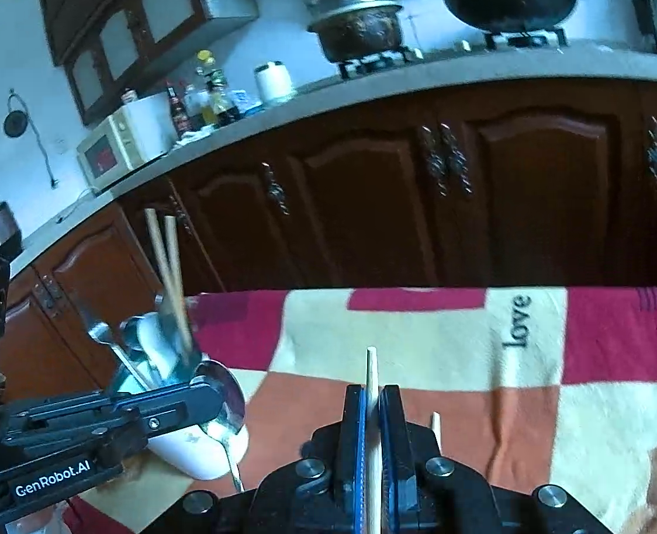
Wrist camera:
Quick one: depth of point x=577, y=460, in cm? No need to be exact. 21 cm
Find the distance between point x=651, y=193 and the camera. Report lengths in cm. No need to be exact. 47 cm
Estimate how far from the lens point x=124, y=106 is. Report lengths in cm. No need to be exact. 122 cm
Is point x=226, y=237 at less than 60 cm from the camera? No
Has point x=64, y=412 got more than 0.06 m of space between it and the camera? Yes
